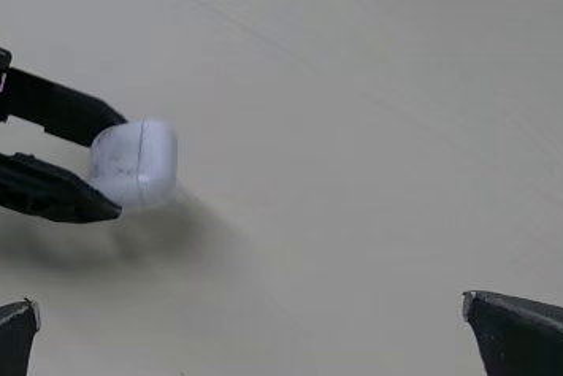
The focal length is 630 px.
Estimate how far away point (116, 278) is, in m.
0.307
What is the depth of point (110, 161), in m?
0.296
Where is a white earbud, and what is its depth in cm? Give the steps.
Position in the image: (132, 170)
Edge pixels: (91, 164), (175, 164)
Size in pixels = 175 - 91 = 84 px
Physical size ≈ 4.1 cm
Depth = focal length · physical size / size in pixels = 630 · 4.1 / 84 = 30.8 cm
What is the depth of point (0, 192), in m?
0.282
